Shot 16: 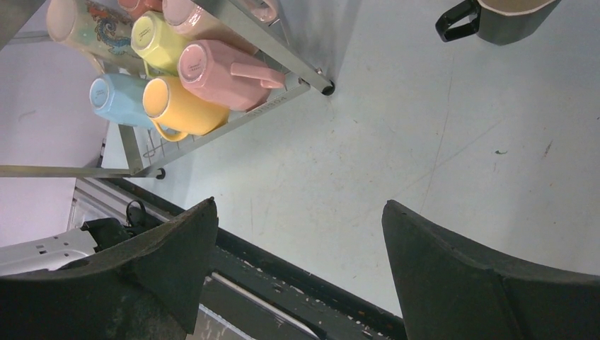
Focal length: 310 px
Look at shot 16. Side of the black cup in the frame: right.
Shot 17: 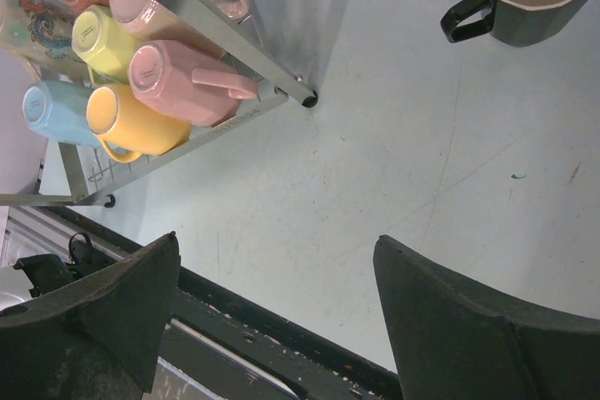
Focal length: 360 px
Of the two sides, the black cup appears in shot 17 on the right.
